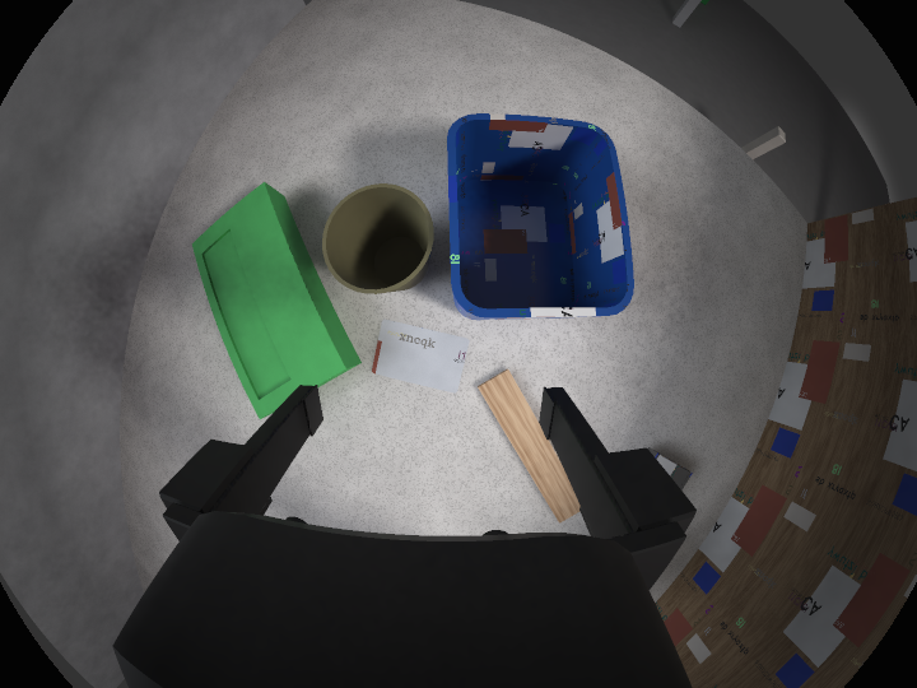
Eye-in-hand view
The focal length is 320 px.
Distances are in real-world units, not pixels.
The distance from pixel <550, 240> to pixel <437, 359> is 160 mm.
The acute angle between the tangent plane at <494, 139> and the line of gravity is 0°.
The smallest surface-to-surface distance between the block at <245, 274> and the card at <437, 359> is 12 mm.
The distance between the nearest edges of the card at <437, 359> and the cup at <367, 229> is 29 mm.
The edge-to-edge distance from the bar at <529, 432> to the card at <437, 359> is 18 mm.
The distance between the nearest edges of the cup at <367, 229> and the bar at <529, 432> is 111 mm.
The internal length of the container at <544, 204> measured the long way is 135 mm.
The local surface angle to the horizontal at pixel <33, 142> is 90°.
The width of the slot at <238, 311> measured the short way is 46 mm.
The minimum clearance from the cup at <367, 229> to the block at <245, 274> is 46 mm.
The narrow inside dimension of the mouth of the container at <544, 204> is 112 mm.
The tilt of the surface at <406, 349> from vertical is 90°.
